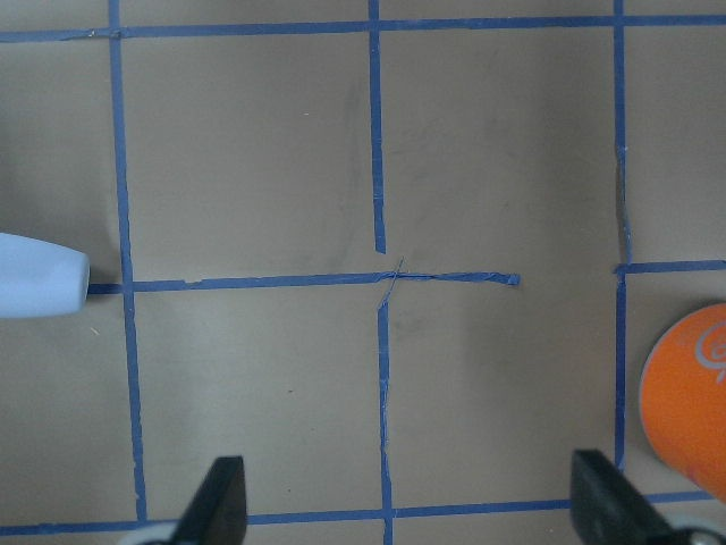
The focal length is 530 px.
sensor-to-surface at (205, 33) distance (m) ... 0.489
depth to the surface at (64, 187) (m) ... 0.496
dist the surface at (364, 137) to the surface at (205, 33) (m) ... 0.175
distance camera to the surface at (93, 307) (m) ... 0.506
